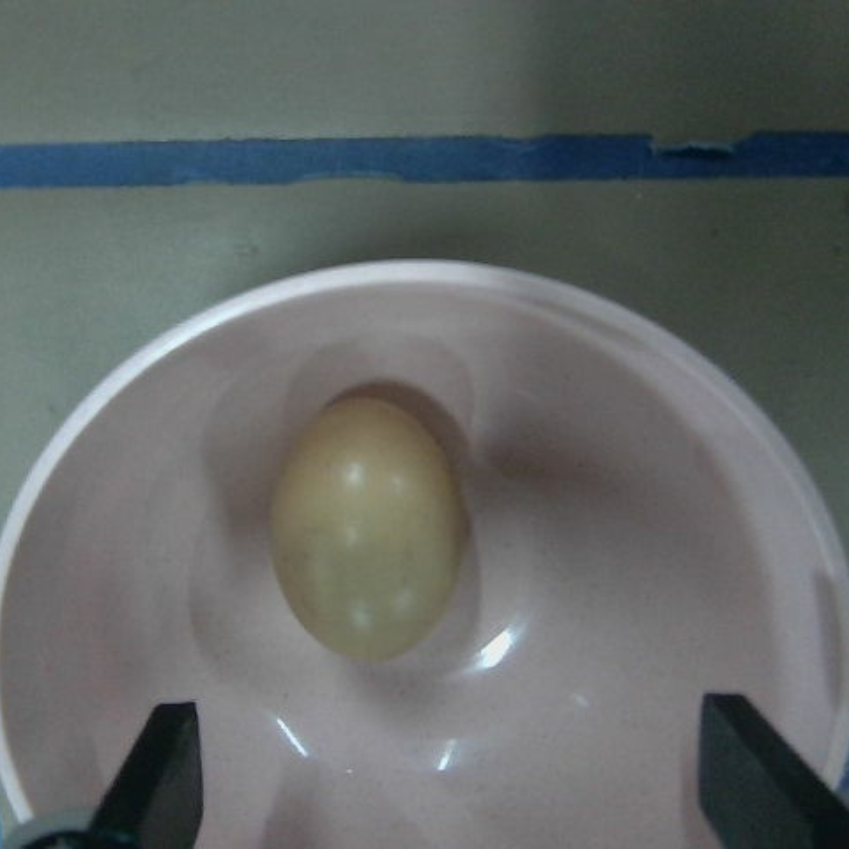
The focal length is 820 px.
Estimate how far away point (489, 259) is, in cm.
19.2
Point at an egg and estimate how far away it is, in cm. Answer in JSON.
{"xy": [368, 529], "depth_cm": 16.8}
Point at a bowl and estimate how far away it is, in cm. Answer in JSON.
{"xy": [655, 565], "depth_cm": 17.7}
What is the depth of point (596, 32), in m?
0.181
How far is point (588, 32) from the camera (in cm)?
18.1
